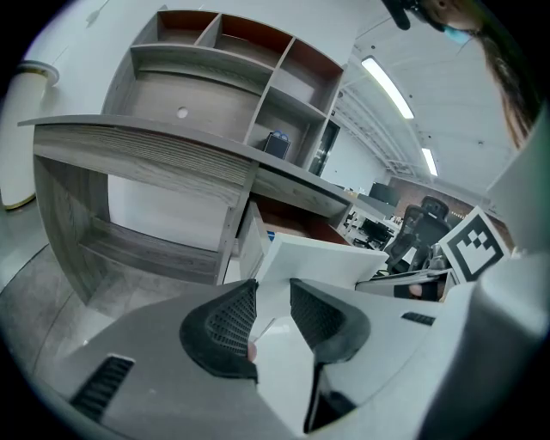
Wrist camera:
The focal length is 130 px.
distance from camera to pixel (352, 136), in cm? No need to be exact.
=> About 317 centimetres.
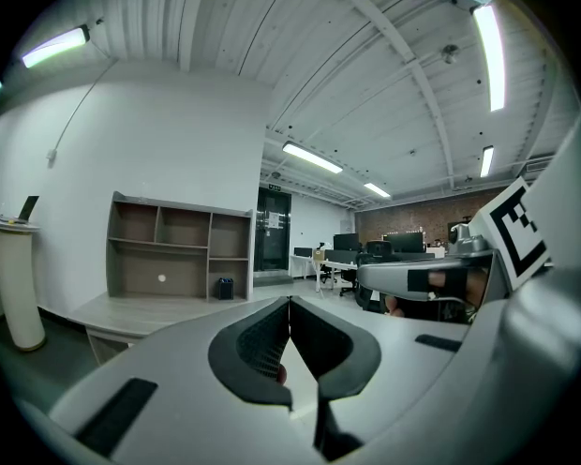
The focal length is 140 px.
distance from camera to pixel (188, 135), in cm? No need to be exact.
=> About 78 centimetres.
